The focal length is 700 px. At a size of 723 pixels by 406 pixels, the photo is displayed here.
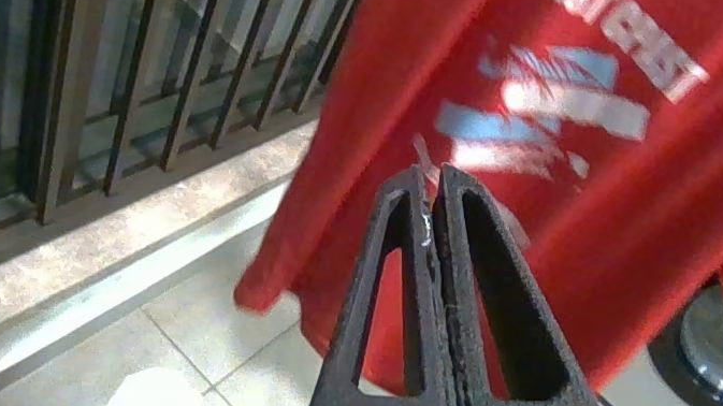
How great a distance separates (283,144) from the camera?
1.534 metres

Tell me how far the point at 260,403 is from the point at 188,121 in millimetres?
590

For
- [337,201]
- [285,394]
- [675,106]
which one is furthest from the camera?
[285,394]

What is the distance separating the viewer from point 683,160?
46.2 cm

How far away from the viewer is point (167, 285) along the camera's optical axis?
1524 mm

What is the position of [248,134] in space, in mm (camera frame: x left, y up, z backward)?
(235, 144, -1470)

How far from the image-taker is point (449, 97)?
0.510 meters

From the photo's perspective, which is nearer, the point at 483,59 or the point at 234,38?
the point at 483,59

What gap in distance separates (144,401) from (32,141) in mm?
416

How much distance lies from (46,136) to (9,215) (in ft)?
0.582

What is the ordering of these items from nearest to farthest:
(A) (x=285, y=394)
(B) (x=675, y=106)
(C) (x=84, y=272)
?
(B) (x=675, y=106) < (C) (x=84, y=272) < (A) (x=285, y=394)

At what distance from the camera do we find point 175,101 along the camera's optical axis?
4.096 ft

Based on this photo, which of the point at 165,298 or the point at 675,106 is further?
the point at 165,298

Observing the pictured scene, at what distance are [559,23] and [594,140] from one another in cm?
8.3

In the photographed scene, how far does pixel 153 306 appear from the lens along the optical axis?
1.509 m

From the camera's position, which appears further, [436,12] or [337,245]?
[337,245]

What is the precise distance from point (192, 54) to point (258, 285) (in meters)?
0.636

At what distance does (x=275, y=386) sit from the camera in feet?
4.892

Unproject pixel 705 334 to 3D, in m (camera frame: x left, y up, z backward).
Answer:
(-0.744, -0.284, -1.489)

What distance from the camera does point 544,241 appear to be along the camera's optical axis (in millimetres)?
511

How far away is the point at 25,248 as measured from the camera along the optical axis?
1.140m

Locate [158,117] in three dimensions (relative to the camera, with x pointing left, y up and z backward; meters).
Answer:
(0.358, 0.151, -1.240)

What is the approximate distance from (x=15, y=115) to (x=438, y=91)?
74.2cm
